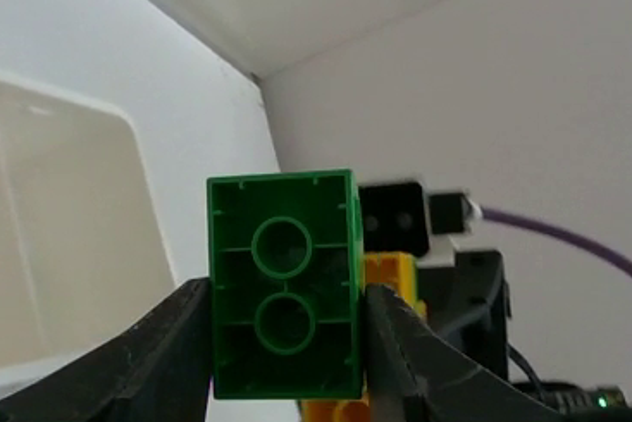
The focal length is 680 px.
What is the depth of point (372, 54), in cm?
93.8
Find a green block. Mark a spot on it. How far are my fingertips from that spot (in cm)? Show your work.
Where the fingertips would meet: at (299, 296), depth ≈ 14.9 cm
Green block: at (281, 229), depth ≈ 14.7 cm
Ahead = object depth - fingertip depth = 14.7 - 14.9 = -0.2 cm
Right of the fingertips ≈ -0.4 cm
Down from the fingertips ≈ -1.5 cm
Distance = √(ahead² + right² + down²) = √((-0.2)² + (-0.4)² + (-1.5)²) = 1.6 cm
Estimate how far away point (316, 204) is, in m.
0.147
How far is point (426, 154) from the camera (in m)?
0.886
